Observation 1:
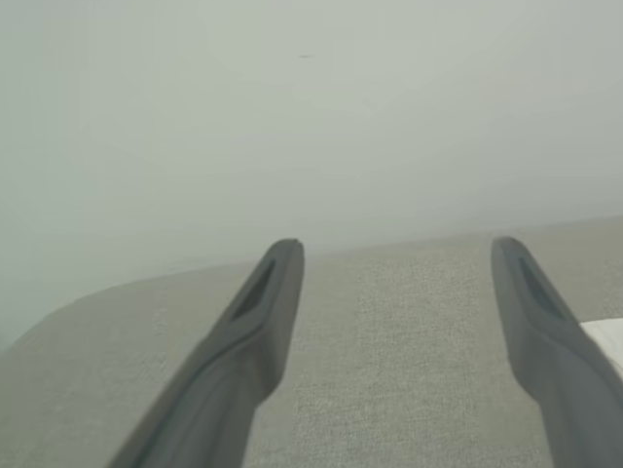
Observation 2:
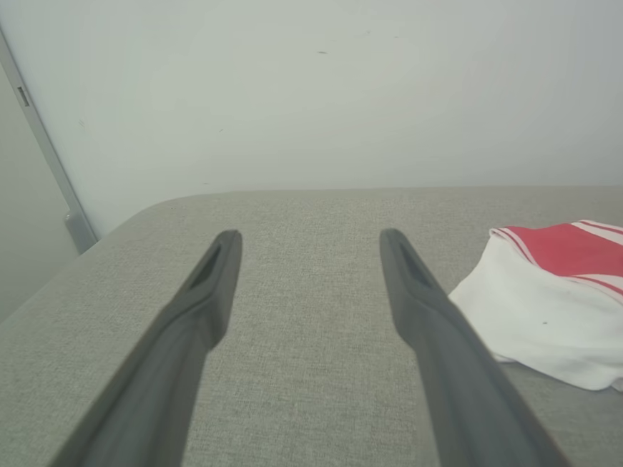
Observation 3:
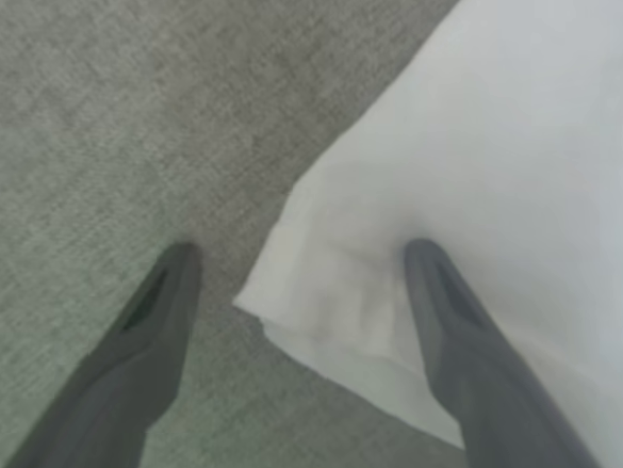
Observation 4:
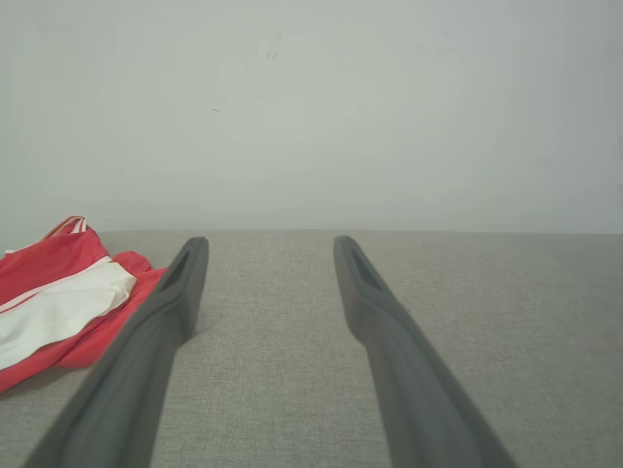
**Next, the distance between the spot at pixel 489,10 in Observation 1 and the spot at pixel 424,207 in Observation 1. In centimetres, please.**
Roughly 24.9 cm.

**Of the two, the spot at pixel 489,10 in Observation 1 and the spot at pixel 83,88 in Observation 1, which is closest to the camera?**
The spot at pixel 489,10 in Observation 1.

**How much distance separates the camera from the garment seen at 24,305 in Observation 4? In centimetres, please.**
Depth: 24.1 cm.

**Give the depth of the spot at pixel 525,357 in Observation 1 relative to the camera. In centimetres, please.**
Depth: 7.6 cm.

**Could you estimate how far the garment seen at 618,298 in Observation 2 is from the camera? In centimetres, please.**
Looks like 20.7 cm.

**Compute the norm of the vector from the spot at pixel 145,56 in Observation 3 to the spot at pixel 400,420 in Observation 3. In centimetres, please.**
About 8.1 cm.

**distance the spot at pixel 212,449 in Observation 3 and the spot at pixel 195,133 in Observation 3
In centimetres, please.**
Best guess: 5.9 cm.

